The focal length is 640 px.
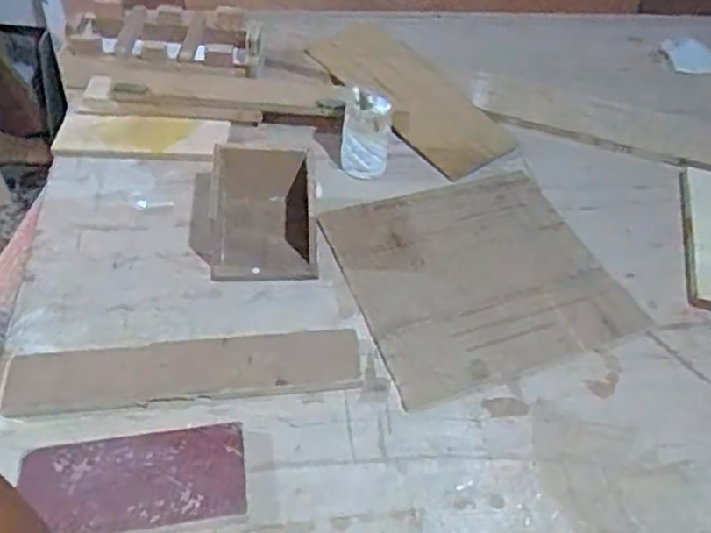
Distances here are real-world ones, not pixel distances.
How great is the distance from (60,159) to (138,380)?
0.38 m

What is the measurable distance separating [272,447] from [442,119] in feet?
1.87

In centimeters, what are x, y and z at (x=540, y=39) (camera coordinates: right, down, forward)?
(33.7, -41.2, 116.7)

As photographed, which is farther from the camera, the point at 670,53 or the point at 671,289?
the point at 670,53

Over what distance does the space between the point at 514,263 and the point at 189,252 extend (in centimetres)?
39.3

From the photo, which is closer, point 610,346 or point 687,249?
point 610,346

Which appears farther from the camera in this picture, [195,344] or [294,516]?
[195,344]

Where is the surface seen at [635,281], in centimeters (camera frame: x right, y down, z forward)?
(34.3, 1.9, 77.9)

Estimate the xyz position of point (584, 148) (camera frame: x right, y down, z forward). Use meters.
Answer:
(0.342, -0.176, 0.954)

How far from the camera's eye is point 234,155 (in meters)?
0.83

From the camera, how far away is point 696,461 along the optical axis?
2.052ft

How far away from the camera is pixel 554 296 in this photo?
2.473 feet

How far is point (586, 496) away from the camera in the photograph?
59.9 centimetres

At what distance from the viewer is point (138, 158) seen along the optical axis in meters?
0.88

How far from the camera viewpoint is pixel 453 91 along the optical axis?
100.7 cm

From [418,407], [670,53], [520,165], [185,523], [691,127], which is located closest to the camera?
[185,523]

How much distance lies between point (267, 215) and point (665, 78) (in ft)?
2.48

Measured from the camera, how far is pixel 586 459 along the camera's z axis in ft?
2.05

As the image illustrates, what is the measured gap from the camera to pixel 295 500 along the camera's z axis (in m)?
0.59

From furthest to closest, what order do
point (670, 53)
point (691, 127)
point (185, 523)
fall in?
1. point (670, 53)
2. point (691, 127)
3. point (185, 523)

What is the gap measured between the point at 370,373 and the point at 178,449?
0.675ft

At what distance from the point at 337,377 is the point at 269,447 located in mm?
96

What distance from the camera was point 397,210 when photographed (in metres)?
0.84
